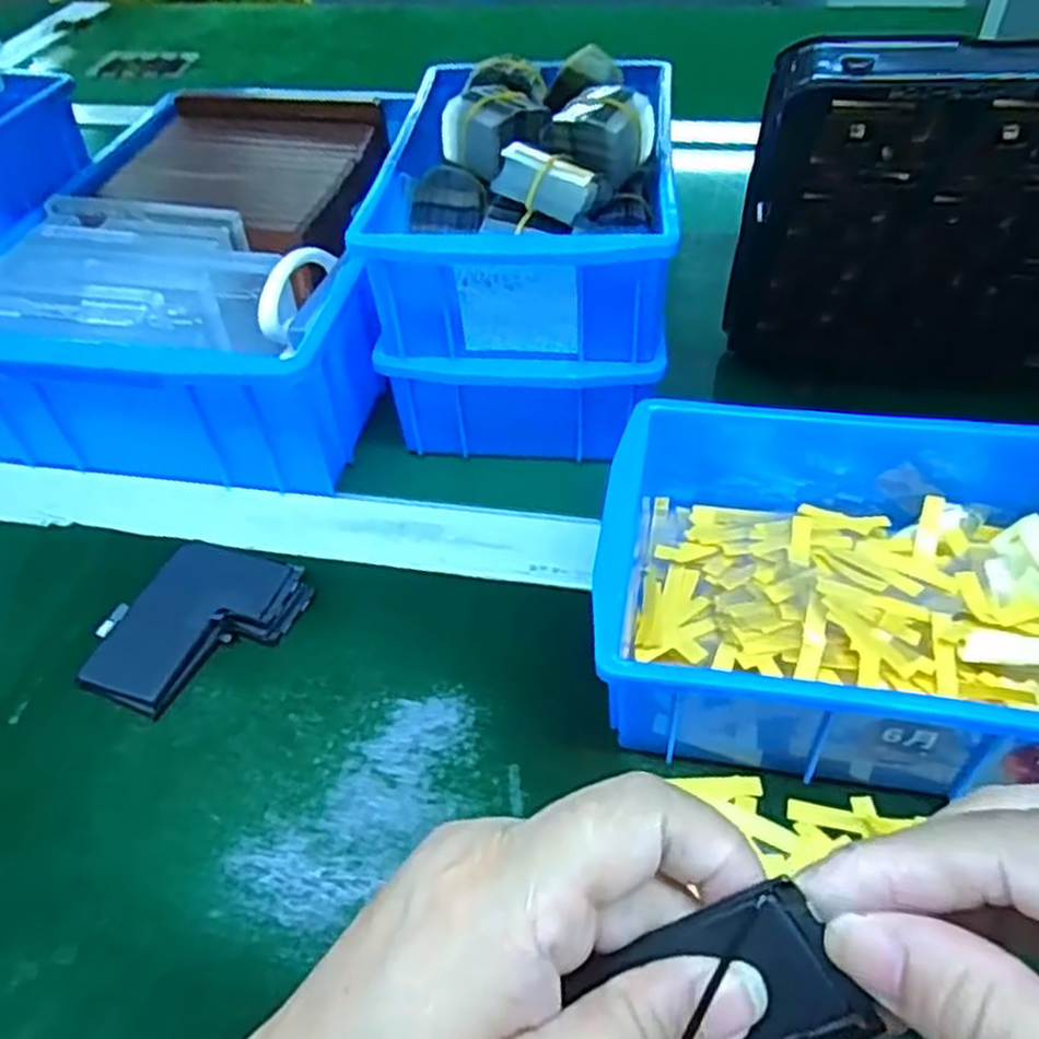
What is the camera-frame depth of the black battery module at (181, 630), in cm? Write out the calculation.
Opposite edges: (116, 703), (266, 556)
True size across the view: about 8.7 cm
Size in pixels = sqrt((266 - 116)^2 + (703 - 556)^2) = 210 px
Focal length: about 850 px
Depth = focal length * true size / size in pixels = 850 * 8.7 / 210 = 35.2 cm
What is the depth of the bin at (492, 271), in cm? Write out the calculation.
Opposite edges: (346, 231), (679, 231)
True size across the view: about 15.5 cm
Size in pixels = 679 - 346 = 333 px
Depth = focal length * true size / size in pixels = 850 * 15.5 / 333 = 39.6 cm
